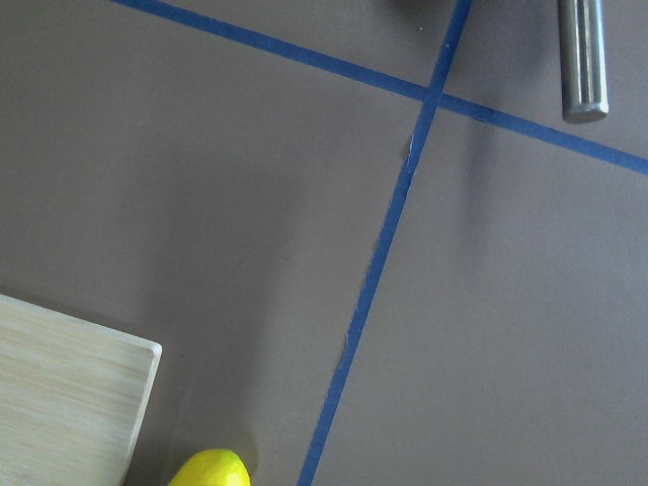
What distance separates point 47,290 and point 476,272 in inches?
12.14

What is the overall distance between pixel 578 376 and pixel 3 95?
1.501 ft

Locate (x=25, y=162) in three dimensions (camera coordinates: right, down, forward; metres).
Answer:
(-0.212, -0.056, 0.331)

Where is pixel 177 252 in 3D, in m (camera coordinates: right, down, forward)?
(-0.105, 0.008, 0.334)

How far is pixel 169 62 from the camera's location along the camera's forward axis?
32.6 cm

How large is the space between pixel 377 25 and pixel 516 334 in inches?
9.46

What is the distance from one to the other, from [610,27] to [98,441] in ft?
1.520

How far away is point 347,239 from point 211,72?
0.151 meters

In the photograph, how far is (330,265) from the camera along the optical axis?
33.5 centimetres

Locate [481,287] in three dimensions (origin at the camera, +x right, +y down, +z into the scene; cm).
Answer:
(11.2, 3.3, 33.6)

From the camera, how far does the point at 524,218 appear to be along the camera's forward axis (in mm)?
333

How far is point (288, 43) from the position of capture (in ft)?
1.068

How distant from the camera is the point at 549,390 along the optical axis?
34.1cm

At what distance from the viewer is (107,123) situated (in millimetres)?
329

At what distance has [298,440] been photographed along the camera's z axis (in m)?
0.342

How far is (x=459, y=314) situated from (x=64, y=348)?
28.1cm

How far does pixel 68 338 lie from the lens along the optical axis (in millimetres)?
328

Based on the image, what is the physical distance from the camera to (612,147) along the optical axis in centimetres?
33.0
